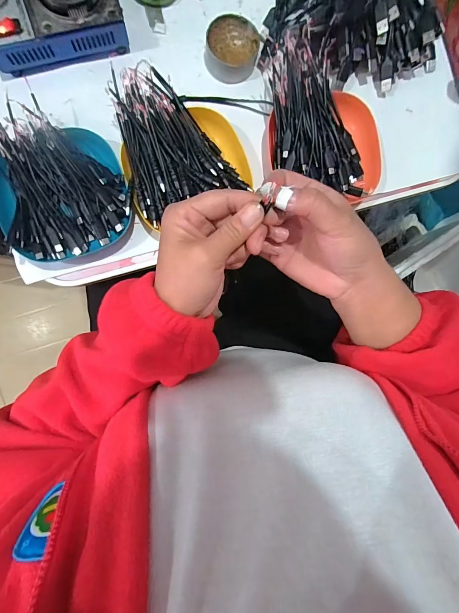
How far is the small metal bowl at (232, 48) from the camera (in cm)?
38.7
